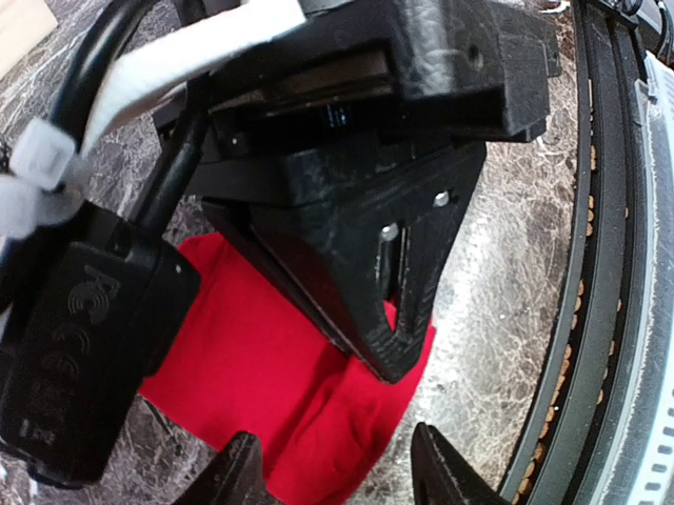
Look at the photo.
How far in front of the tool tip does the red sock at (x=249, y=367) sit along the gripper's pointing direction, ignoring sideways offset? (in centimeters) Around 4.1 centimeters forward.
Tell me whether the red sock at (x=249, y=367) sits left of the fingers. Yep.
